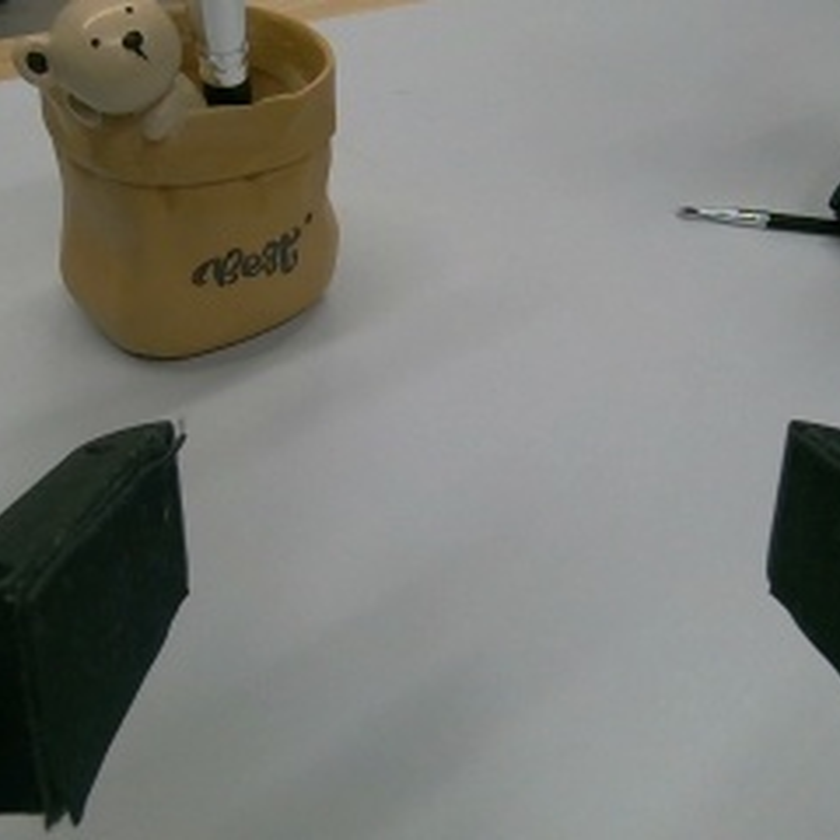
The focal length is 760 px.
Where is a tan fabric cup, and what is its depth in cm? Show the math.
Location: (194, 194)
Endpoints: (60, 181), (326, 175)
Size in pixels = sqrt((326 - 60)^2 + (181 - 175)^2) = 266 px
Real size ≈ 7.2 cm
Depth = focal length * real size / size in pixels = 760 * 7.2 / 266 = 20.6 cm
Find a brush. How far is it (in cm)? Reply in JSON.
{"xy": [778, 222], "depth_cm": 31.6}
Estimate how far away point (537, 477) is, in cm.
21.6
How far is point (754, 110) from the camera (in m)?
0.39
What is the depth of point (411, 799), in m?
0.15
